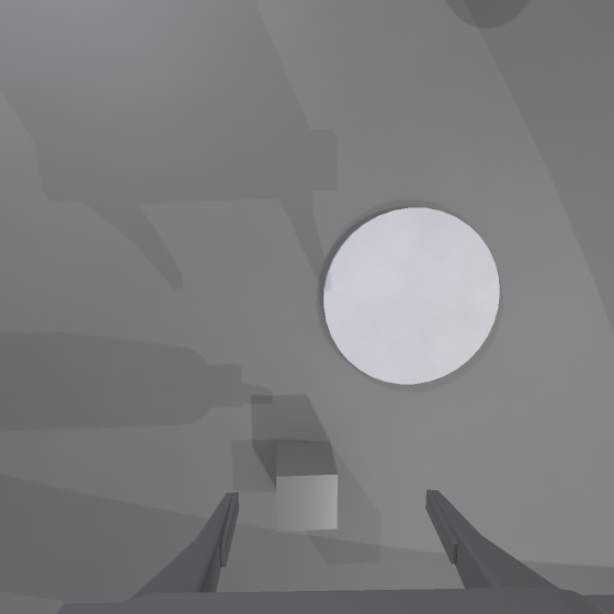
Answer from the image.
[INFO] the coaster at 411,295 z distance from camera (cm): 18.5
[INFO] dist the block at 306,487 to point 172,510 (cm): 8.1
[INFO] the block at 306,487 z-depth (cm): 17.2
